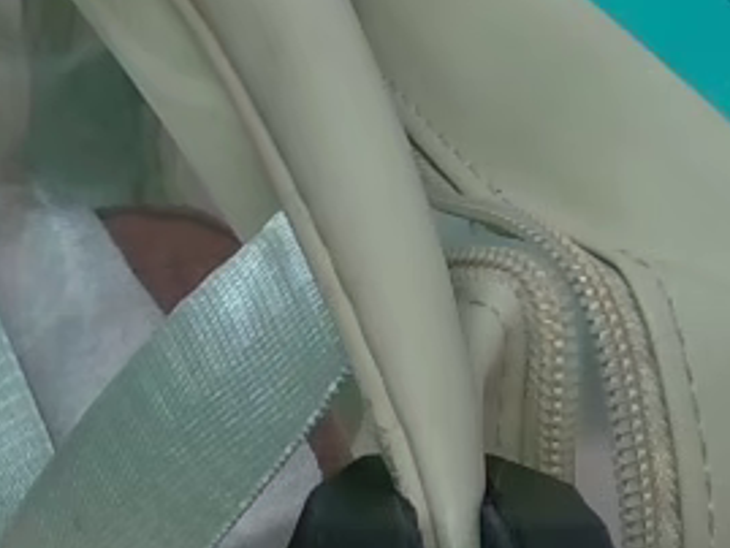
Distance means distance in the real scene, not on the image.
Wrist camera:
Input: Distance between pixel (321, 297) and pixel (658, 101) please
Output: 2.5 in
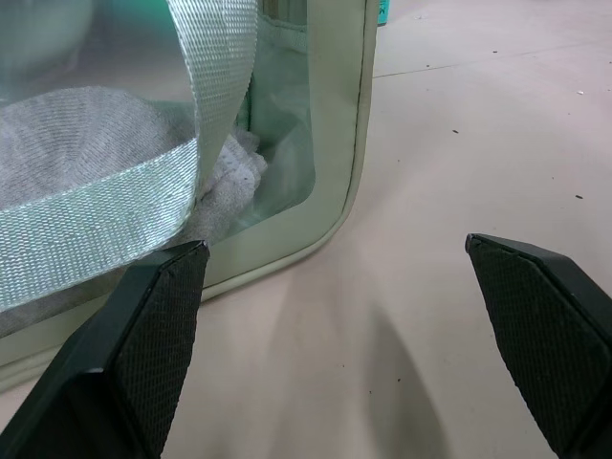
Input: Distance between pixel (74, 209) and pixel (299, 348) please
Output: 3.1 in
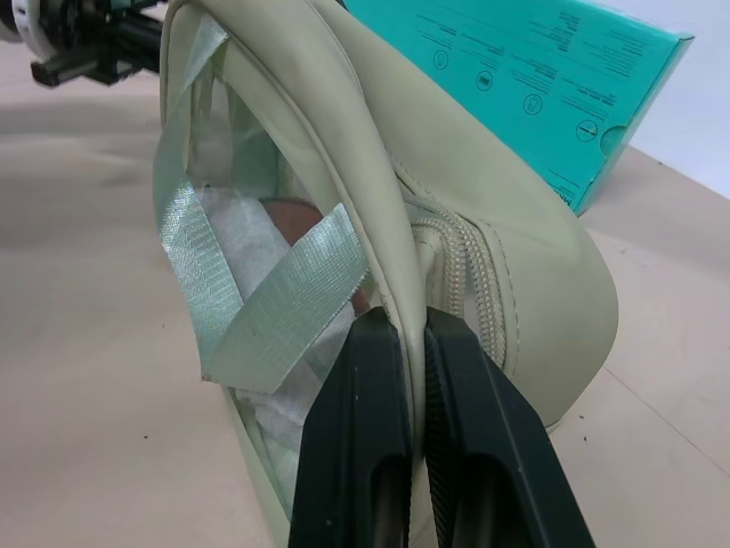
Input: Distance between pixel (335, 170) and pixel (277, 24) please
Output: 1.5 in
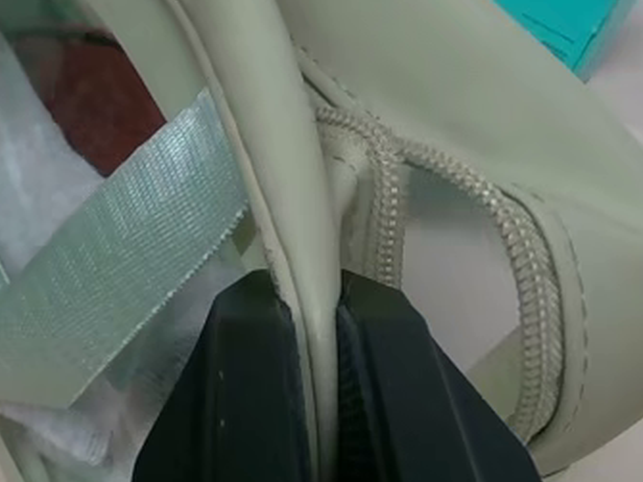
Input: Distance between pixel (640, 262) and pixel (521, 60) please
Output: 1.4 in
